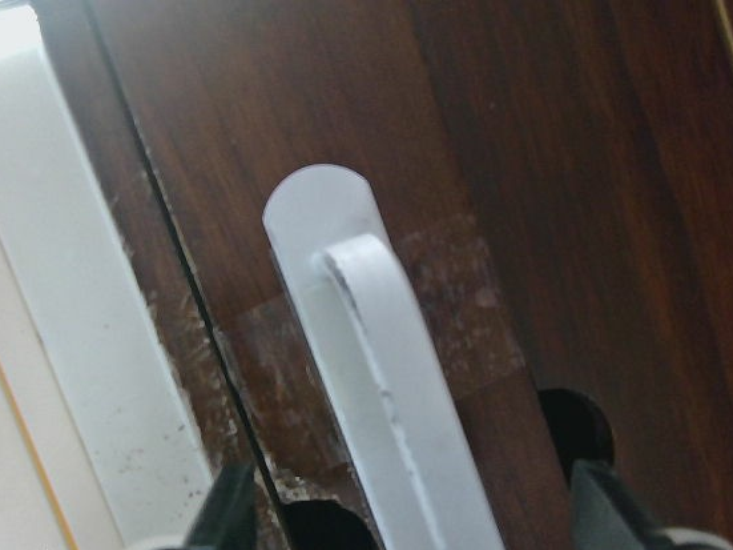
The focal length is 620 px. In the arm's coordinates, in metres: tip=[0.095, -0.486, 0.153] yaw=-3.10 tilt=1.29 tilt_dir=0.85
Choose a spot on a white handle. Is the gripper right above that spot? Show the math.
White handle: at (354, 302)
Going straight down, the gripper lands at: (412, 468)
Error right in the picture ≈ -0.023 m
Error up in the picture ≈ 0.045 m
Picture right, in the arm's axes = (cos(yaw), sin(yaw)) = (cos(-3.10), sin(-3.10)) = (-0.999, -0.042)
Picture up, in the arm's axes = (-sin(yaw), cos(yaw)) = (0.042, -0.999)
Move = error right × picture right + error up × picture up = -0.023 × (-0.999, -0.042) + 0.045 × (0.042, -0.999) = (0.025, -0.044) m
New position = tip + move = (0.095, -0.486) + (0.025, -0.044) = (0.120, -0.530) m
Distance to move = √(0.025² + (-0.044)²) = 0.051 m
Lined up (within 0.02 m)? 0.051 ≥ 0.02, so no
